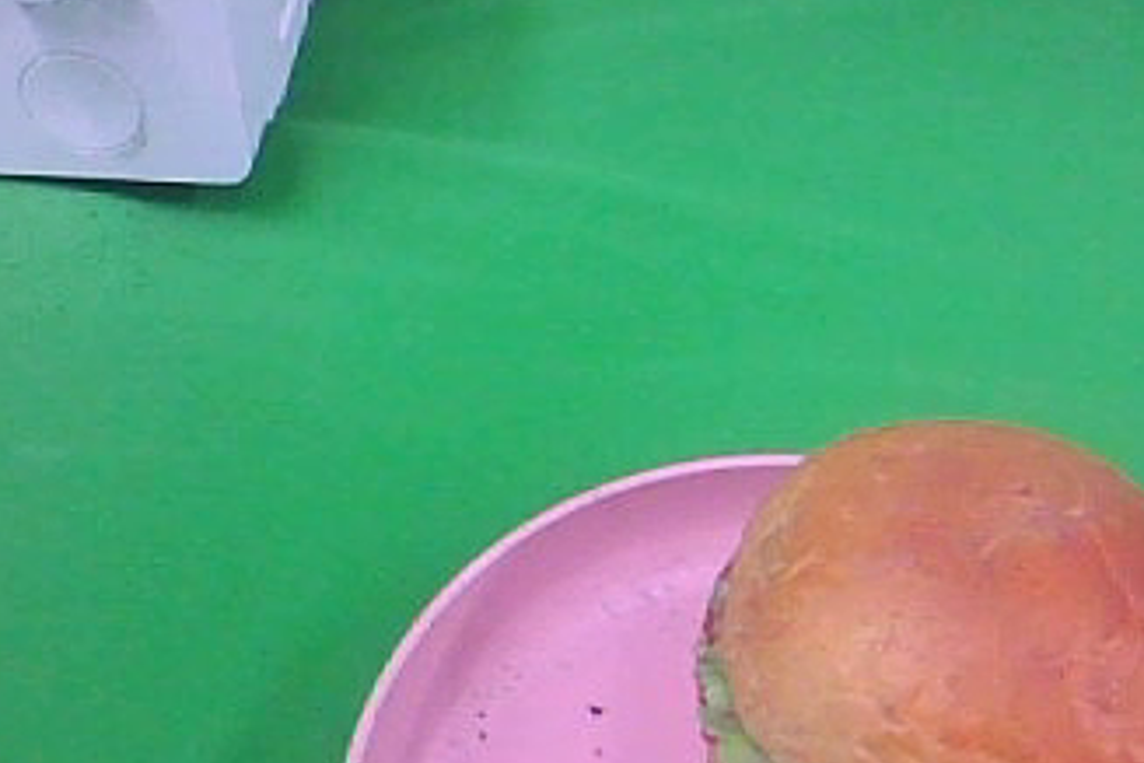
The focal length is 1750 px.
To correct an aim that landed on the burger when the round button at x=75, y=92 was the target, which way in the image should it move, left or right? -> Left
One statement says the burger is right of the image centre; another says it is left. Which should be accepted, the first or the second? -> The first
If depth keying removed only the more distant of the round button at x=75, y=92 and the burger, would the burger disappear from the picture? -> No
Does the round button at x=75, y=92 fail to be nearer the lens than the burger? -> Yes
